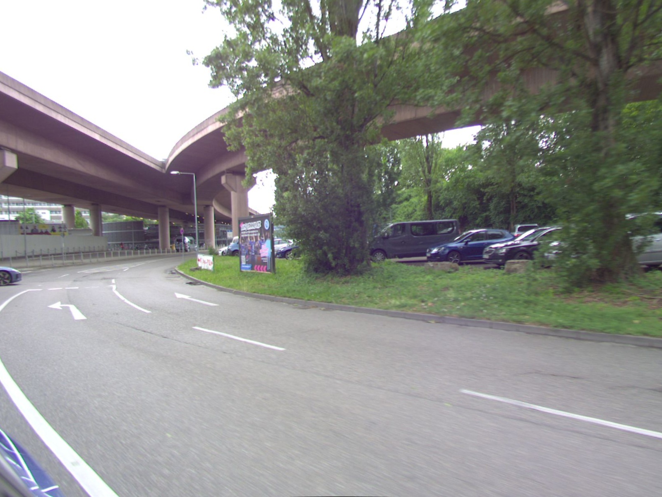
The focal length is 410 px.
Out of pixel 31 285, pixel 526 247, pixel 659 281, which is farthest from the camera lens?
pixel 31 285

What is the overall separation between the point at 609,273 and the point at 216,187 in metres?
57.9

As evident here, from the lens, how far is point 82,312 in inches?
417

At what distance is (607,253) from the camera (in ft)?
28.5

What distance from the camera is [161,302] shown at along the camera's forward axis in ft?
40.1

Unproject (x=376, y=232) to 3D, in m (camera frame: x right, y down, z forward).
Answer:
(1.66, -0.54, 14.85)

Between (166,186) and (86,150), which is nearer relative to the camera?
(86,150)

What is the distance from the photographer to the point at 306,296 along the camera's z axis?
467 inches

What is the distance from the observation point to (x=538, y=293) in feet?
28.9

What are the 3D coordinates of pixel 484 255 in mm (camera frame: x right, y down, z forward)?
(5715, 259, 15176)

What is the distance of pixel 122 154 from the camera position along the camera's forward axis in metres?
51.7

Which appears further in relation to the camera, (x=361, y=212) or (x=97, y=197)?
(x=97, y=197)

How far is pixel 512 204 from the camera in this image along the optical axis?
116 ft

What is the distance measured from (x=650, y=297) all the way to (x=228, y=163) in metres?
44.4

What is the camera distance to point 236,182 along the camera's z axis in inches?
1916

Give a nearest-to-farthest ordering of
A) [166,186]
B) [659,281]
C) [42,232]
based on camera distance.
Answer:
[659,281] → [42,232] → [166,186]

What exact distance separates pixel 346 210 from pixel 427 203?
31.3 m

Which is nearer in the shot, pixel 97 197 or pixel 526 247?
pixel 526 247

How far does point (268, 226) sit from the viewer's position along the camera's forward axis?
19057 mm

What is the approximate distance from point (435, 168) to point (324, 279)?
109ft

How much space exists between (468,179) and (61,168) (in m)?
44.2

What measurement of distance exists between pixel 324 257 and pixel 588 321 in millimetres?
9511

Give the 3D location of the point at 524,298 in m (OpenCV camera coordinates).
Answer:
(4.19, 1.05, 8.82)
